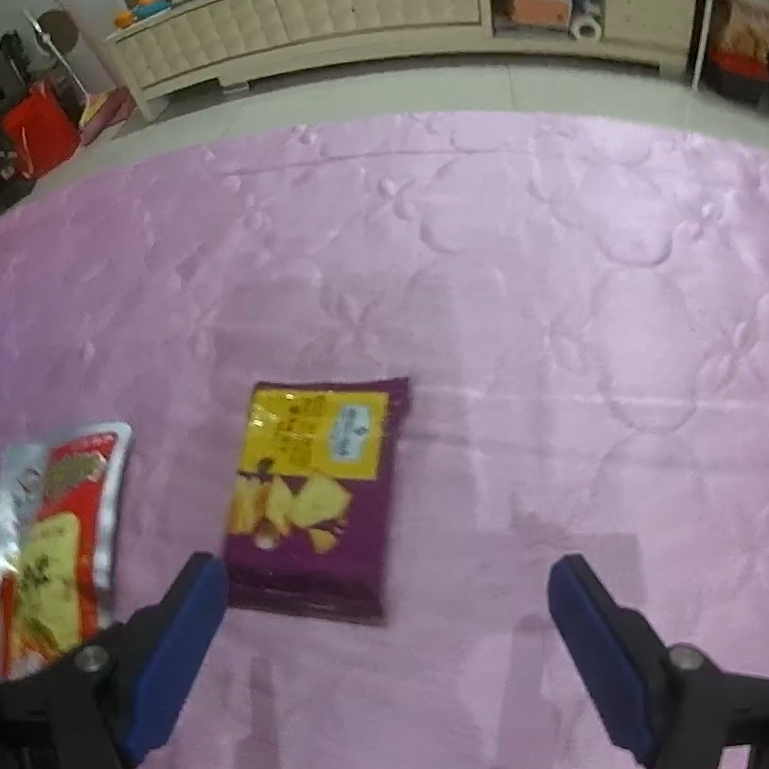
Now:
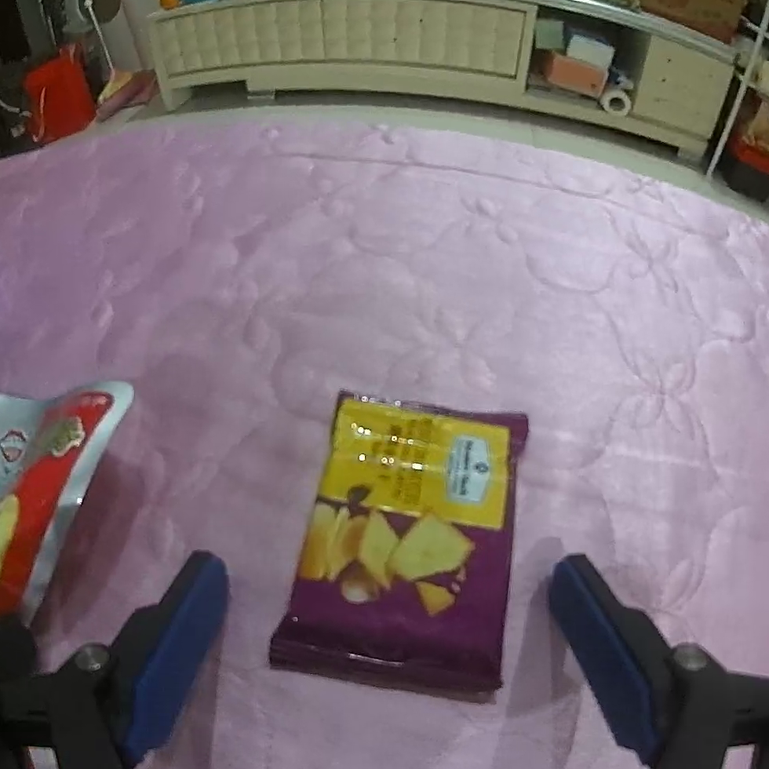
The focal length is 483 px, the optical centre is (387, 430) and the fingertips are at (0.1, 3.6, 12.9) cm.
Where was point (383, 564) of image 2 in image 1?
[283, 517]
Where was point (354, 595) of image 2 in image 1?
[263, 543]
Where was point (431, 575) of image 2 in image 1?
[319, 522]
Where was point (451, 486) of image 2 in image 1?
[334, 449]
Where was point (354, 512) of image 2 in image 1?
[262, 479]
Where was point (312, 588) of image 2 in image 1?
[235, 540]
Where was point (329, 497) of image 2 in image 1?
[244, 470]
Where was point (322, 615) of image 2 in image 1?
[243, 559]
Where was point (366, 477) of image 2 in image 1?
[270, 450]
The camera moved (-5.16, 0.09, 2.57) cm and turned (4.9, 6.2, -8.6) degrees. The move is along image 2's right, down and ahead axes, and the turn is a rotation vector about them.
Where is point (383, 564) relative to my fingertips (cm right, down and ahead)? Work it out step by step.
Match in image 1: (283, 517)
Lens distortion: small
Corrected for the turn = (283, 517) rotated by (-4.9, -6.2, 8.6) degrees = (209, 542)
Shift in x = 209 − 383 = -174 px
Pixels from centre = 209 − 387 = -178 px
Depth = (focal length × move right − pixels from centre × move ahead) ÷ shift = (483 × (-5.16) − (-178) × 2.57) ÷ (-174) = (-2492.28 − (-457.46)) ÷ (-174) = -2034.82 ÷ (-174) = 11.7 cm
Right of the camera = (x − centre x) × depth ÷ focal length = (383 − 387) × 11.7 ÷ 483 = -0.1 cm
Down from the camera = (y − centre y) × depth ÷ focal length = (564 − 430) × 11.7 ÷ 483 = 3.2 cm
Offset = (right, down, depth) − fingertips = (-0.1, 3.2, 11.7) − (0.1, 3.6, 12.9) = (-0.2, -0.4, -1.2) cm
Is that point where the fingertips would close? yes
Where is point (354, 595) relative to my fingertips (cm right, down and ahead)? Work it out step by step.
Match in image 1: (263, 543)
Lens distortion: small
Corrected for the turn = (263, 543) rotated by (-4.9, -6.2, 8.6) degrees = (182, 567)
Shift in x = 182 − 354 = -172 px
Pixels from centre = 182 − 387 = -205 px
Depth = (focal length × move right − pixels from centre × move ahead) ÷ shift = (483 × (-5.16) − (-205) × 2.57) ÷ (-172) = (-2492.28 − (-526.85)) ÷ (-172) = -1965.43 ÷ (-172) = 11.4 cm
Right of the camera = (x − centre x) × depth ÷ focal length = (354 − 387) × 11.4 ÷ 483 = -0.8 cm
Down from the camera = (y − centre y) × depth ÷ focal length = (595 − 430) × 11.4 ÷ 483 = 3.9 cm
Offset = (right, down, depth) − fingertips = (-0.8, 3.9, 11.4) − (0.1, 3.6, 12.9) = (-0.9, 0.3, -1.5) cm
Is that point where the fingertips would close? yes
